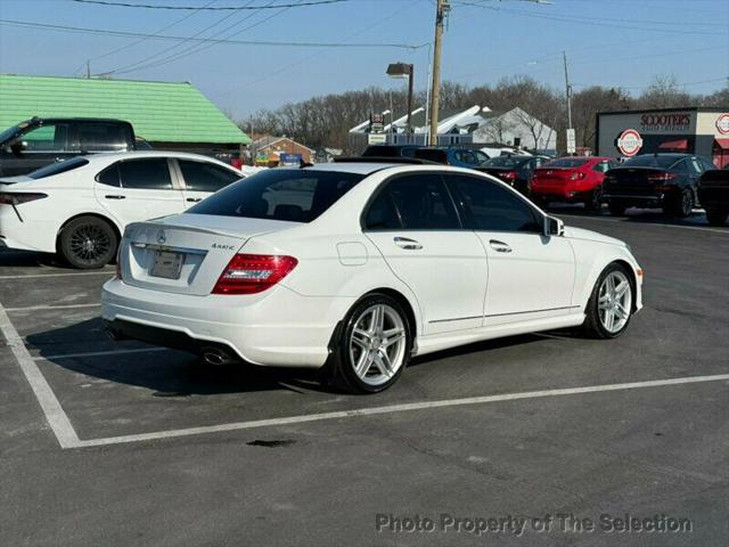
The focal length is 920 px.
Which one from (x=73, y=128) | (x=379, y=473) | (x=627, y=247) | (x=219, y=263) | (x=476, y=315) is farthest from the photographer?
(x=73, y=128)

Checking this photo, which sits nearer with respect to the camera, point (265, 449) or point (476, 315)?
point (265, 449)

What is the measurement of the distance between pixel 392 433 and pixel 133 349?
9.65ft

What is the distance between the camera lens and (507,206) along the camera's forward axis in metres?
7.45

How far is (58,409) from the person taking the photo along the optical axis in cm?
578

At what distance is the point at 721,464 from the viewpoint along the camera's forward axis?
4996mm

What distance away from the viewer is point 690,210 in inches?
904

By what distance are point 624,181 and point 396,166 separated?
57.2 ft

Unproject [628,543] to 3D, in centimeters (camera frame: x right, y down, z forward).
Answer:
(114, 117, 402)

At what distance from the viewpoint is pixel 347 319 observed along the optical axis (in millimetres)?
5980

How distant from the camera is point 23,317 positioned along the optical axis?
8836 millimetres

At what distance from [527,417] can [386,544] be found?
211 centimetres

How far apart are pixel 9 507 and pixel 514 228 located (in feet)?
14.7

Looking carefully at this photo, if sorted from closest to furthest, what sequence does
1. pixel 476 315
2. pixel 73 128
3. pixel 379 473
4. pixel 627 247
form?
pixel 379 473, pixel 476 315, pixel 627 247, pixel 73 128

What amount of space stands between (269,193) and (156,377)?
5.07ft

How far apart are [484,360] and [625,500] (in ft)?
9.64

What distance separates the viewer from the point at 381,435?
5.37 metres

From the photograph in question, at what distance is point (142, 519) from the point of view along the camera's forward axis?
412 cm

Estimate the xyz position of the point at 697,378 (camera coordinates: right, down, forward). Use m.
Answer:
(2.48, 0.78, 6.88)

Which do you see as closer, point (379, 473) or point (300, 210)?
point (379, 473)

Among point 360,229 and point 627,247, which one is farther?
point 627,247

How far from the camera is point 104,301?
639 cm

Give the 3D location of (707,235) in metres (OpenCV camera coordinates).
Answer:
(6.96, -0.77, 18.73)
